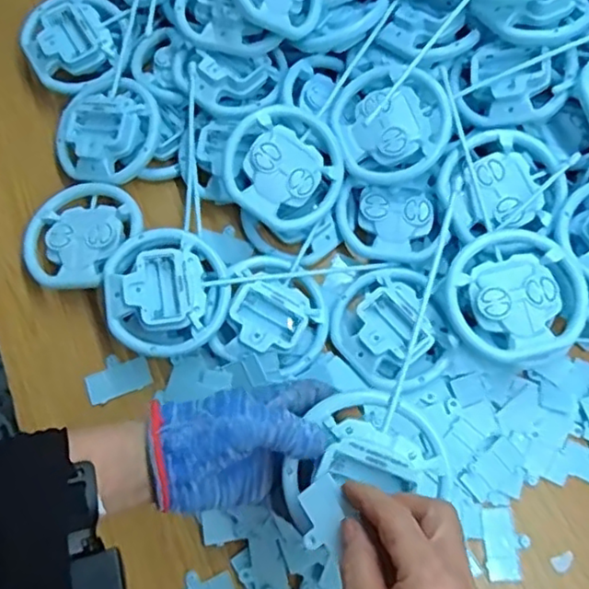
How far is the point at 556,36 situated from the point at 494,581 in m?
0.446

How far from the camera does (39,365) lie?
1.781ft

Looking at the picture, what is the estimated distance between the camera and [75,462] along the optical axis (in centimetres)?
36.9

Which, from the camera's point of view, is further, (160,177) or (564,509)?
(160,177)

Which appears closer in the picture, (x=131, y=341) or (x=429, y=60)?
(x=131, y=341)

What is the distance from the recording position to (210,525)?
498 millimetres

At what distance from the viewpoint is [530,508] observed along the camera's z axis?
527 millimetres

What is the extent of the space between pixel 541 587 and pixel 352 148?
38.5cm

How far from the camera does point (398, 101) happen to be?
548mm

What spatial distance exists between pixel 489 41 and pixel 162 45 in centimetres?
31.4

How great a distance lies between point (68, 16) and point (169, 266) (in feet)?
0.930

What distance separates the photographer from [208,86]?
0.559 meters

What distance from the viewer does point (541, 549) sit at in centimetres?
51.5

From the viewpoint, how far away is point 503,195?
53.7 cm

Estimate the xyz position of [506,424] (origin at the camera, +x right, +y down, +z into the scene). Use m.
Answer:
(0.175, 0.107, 0.532)

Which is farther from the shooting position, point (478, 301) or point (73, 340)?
point (73, 340)

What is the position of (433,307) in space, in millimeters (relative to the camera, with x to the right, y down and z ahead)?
(117, 10, 539)

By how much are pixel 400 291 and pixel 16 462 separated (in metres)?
0.322

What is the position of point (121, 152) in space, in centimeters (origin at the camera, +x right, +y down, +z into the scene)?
(-15.7, -12.9, 56.0)

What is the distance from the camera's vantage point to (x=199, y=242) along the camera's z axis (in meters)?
0.532

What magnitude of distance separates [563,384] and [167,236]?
0.360 meters
